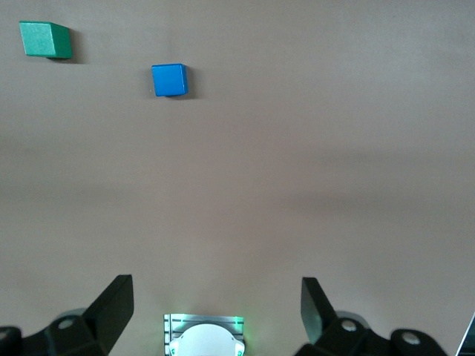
1. What would you say the width of the blue block at (171, 81) is?
I'd estimate 5.5 centimeters.
2. Checking: how far is the blue block at (171, 81) from my camera right now?
Roughly 47.9 centimeters from the viewpoint.
